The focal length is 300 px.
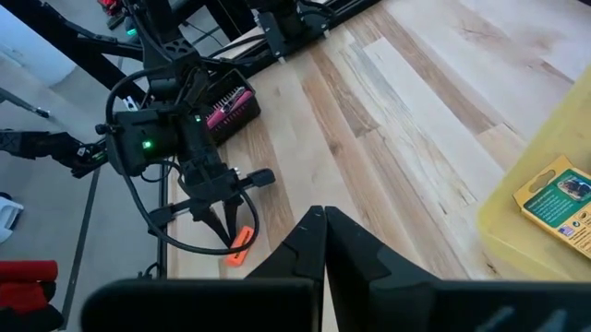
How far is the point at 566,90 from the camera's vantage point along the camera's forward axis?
36.5cm

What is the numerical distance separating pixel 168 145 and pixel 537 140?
1.336 ft

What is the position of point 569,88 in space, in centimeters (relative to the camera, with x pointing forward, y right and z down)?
(36.5, 33.5, -9.7)

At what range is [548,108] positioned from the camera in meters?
0.363

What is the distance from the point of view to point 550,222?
29.6cm

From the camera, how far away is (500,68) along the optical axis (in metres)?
0.416

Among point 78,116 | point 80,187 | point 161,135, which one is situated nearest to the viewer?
point 161,135

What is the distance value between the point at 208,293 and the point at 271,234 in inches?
16.15

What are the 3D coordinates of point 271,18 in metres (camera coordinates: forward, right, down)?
(0.671, -0.056, -0.334)

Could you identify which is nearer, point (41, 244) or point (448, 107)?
point (448, 107)

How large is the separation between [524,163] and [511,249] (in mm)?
86

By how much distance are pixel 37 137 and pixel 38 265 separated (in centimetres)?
75.6

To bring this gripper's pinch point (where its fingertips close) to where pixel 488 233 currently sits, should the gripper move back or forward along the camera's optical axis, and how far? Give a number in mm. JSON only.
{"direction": "forward", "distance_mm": 202}

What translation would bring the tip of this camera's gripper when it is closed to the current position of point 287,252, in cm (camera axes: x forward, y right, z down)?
(-3.9, -1.2, 0.1)

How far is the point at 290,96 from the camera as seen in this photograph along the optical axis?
0.574 meters

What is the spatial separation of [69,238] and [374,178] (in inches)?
101.23

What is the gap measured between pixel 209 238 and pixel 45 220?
2.787m

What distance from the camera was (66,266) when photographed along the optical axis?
6.730 feet

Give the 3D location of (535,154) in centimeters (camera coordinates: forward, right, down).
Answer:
(29.2, 23.5, -1.3)

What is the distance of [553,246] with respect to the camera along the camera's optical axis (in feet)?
0.963

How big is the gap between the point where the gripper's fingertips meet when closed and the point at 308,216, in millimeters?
17

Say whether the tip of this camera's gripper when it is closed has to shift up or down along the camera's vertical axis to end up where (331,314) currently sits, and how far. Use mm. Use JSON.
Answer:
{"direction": "down", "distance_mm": 153}

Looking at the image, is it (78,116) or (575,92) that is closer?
(575,92)

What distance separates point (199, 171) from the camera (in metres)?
0.387

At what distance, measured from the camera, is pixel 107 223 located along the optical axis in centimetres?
210.8

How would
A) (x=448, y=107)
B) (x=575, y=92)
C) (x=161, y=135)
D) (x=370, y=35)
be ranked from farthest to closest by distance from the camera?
(x=370, y=35) → (x=448, y=107) → (x=161, y=135) → (x=575, y=92)

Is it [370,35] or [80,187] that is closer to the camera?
[370,35]
